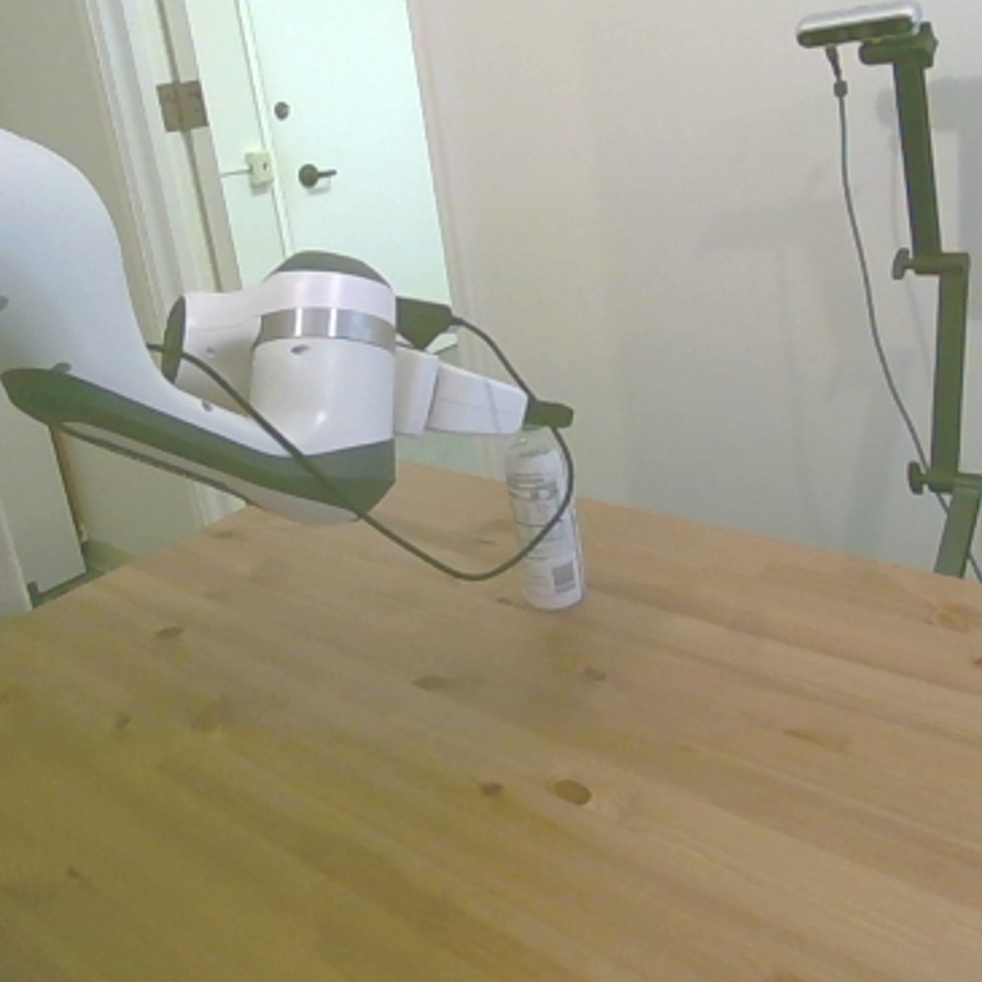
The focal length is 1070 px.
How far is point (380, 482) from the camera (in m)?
0.692
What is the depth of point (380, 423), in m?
0.703
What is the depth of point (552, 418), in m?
0.928
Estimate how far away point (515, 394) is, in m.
0.819
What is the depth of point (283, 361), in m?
0.690
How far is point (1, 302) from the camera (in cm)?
52.2
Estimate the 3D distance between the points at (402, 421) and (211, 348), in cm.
14.7
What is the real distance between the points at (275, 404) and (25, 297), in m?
0.191
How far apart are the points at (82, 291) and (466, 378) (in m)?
0.318
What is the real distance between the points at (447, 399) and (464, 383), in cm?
1.7
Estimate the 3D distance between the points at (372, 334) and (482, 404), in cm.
13.0
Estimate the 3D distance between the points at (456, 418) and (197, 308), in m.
0.202
